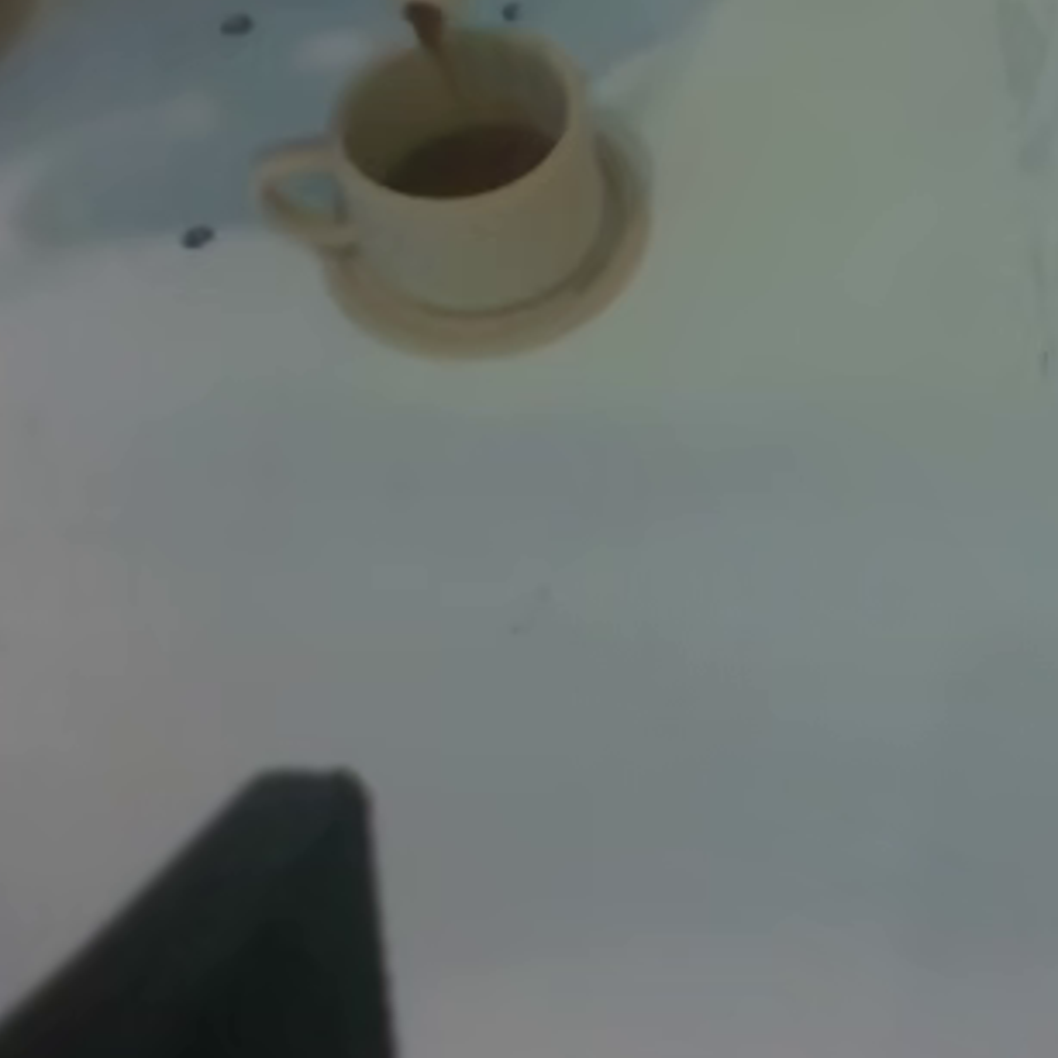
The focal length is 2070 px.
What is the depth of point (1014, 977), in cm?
35.5
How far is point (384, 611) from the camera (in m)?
0.412
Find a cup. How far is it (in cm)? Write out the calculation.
Location: (491, 253)
Endpoints: (357, 280), (582, 72)
Size in pixels = sqrt((582 - 357)**2 + (280 - 72)**2) = 306 px
Actual size ~ 6.9 cm
Depth = focal length * actual size / size in pixels = 2070 * 6.9 / 306 = 46.7 cm
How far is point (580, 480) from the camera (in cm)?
42.9
